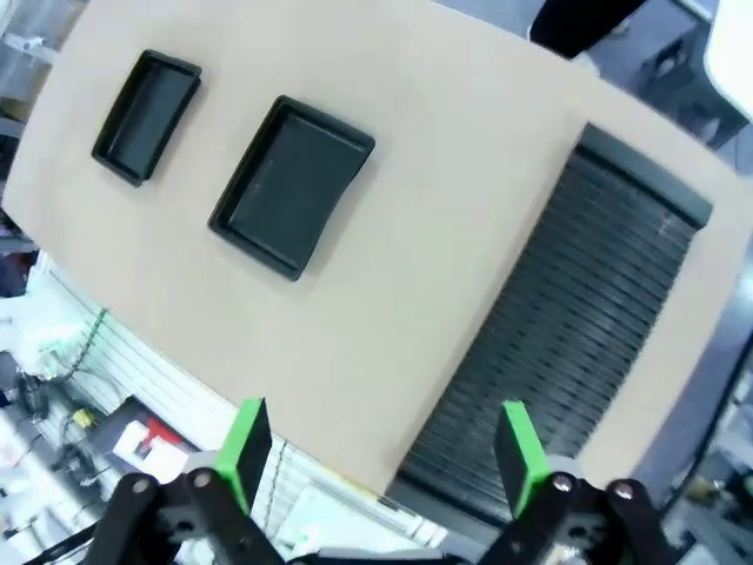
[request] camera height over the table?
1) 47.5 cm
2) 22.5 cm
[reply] 1
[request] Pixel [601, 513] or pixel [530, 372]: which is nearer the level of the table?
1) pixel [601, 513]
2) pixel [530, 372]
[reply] 2
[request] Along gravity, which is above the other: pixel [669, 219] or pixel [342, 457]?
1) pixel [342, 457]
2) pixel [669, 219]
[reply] 2
